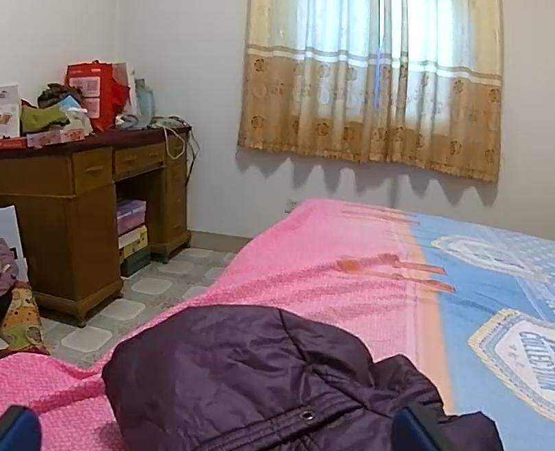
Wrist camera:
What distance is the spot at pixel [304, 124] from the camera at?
Estimated at 2.14 metres.
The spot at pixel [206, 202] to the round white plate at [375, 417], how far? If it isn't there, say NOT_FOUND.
NOT_FOUND
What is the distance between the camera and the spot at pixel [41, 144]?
I'd estimate 1.32 metres.
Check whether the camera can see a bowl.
No
